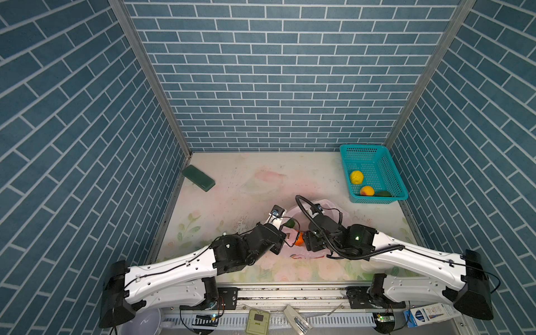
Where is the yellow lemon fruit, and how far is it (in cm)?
(356, 176), 105.5 cm
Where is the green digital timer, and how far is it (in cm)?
(258, 322), 69.1 cm
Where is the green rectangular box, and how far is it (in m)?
(204, 182), 1.101 m
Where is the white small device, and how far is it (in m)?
(299, 323), 0.688 m
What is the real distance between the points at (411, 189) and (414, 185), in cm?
3.3
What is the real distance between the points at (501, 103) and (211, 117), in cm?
113.7
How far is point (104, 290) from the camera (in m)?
0.453
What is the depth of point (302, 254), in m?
0.726
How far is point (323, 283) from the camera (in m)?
0.803
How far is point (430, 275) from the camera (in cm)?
45.6
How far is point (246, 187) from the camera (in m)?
1.086
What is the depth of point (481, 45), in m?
0.686
